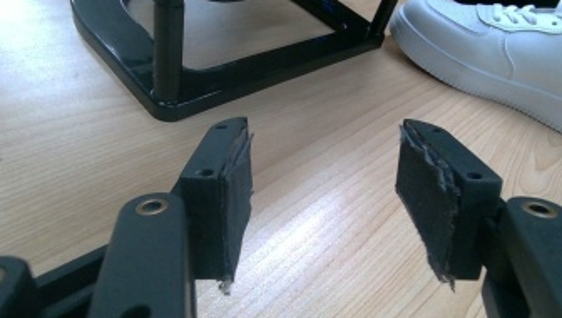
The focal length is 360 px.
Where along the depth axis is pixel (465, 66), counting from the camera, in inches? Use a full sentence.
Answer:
Along the camera's viewing axis, pixel (465, 66) is 14 in out.
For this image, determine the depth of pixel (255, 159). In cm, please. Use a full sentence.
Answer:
In camera coordinates, pixel (255, 159) has a depth of 24 cm.
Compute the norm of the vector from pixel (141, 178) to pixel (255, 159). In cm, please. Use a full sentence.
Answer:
Pixel (141, 178) and pixel (255, 159) sit about 7 cm from each other.
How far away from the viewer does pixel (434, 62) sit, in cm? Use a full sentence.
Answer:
Pixel (434, 62) has a depth from the camera of 36 cm.
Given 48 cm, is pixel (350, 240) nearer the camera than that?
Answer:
Yes
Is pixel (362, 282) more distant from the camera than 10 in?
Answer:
No
